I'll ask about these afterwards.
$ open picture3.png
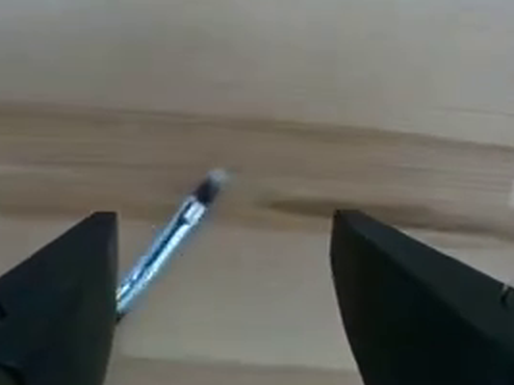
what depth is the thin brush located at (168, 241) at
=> approximately 0.145 metres
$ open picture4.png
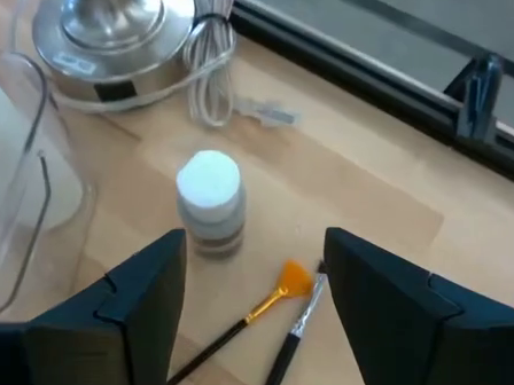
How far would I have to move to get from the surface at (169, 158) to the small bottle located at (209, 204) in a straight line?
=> approximately 0.130 metres
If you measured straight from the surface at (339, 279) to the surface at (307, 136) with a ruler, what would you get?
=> approximately 0.197 metres
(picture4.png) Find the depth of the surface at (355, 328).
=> approximately 0.093 metres
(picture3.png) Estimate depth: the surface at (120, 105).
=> approximately 0.136 metres
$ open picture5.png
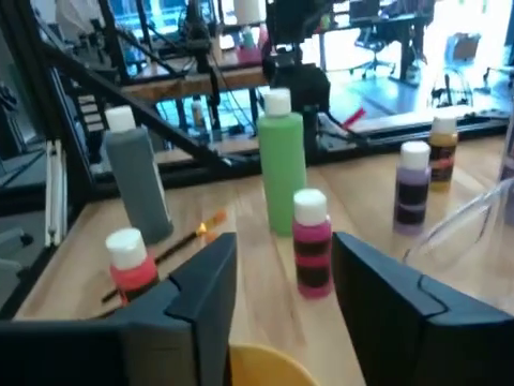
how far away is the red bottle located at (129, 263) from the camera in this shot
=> approximately 0.266 metres
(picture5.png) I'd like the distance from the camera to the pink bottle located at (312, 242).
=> approximately 0.293 metres
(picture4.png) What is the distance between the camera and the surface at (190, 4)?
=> approximately 0.281 metres
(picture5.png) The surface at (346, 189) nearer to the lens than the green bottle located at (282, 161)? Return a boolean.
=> false
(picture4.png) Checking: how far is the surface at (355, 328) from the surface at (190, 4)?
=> approximately 0.271 metres
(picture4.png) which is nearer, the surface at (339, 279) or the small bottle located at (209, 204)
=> the surface at (339, 279)
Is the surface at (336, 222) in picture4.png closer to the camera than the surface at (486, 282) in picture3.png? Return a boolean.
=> false
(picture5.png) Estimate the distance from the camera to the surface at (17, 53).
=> approximately 0.436 metres
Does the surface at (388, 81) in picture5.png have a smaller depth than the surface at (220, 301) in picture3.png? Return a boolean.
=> false
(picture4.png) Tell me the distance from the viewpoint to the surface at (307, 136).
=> approximately 0.285 metres
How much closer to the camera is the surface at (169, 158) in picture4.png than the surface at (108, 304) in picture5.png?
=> 0.072 metres
